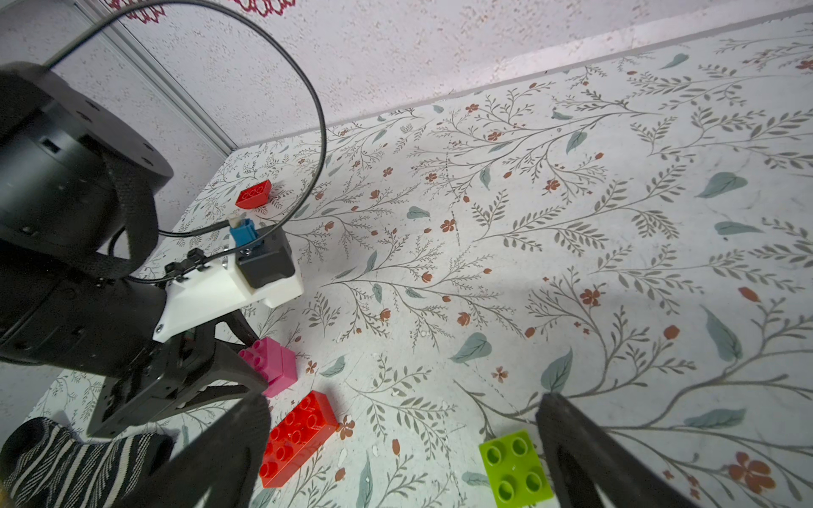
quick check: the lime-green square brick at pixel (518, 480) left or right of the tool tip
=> right
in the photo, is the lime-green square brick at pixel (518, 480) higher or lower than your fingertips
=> lower
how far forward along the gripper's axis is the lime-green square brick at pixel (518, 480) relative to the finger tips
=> about 3 cm
